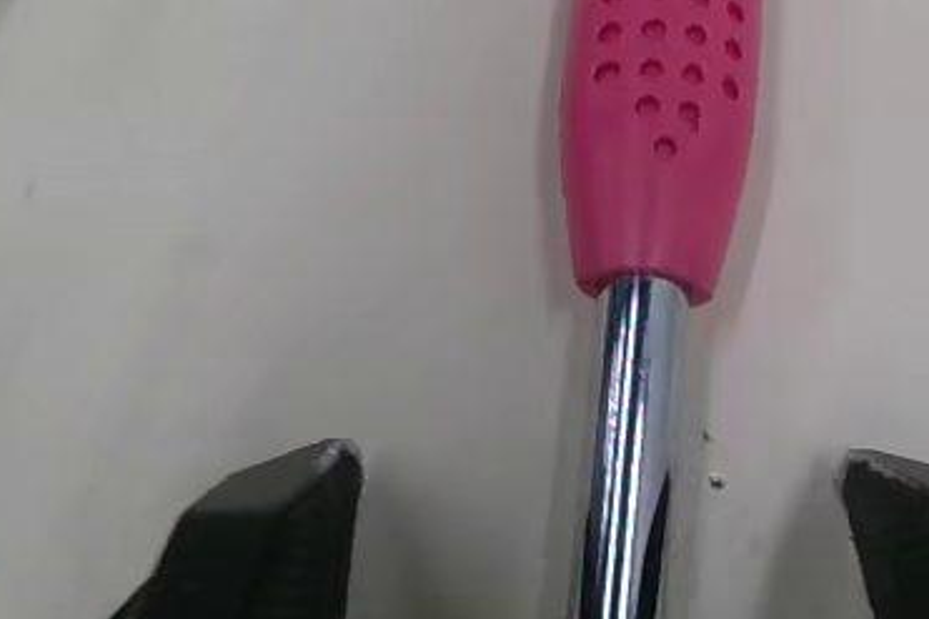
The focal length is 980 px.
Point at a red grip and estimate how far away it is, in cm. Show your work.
Pixel: (659, 98)
Edges: (572, 35), (756, 52)
Apparent span = sqrt((756 - 572)**2 + (52 - 35)**2) = 185 px
Physical span ~ 2.1 cm
Distance = focal length * physical span / apparent span = 980 * 2.1 / 185 = 11.1 cm
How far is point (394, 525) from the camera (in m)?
0.105
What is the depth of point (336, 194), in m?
0.115
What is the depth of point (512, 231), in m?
0.114
